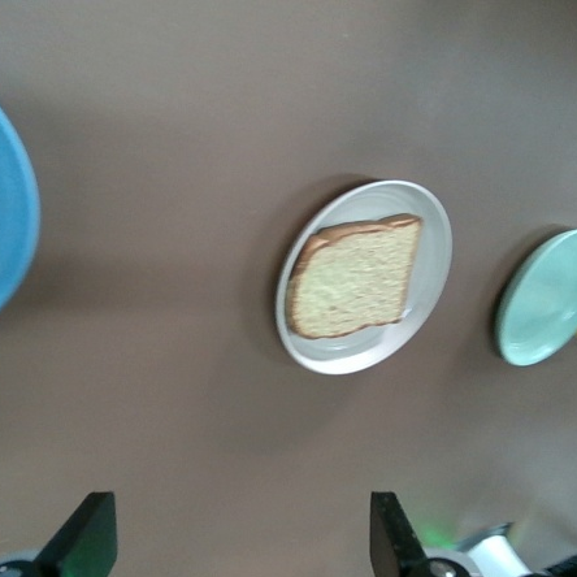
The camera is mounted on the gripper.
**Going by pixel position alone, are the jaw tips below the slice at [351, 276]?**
yes

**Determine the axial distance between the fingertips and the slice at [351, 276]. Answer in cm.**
30.9cm

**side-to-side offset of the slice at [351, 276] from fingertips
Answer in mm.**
right: 79mm

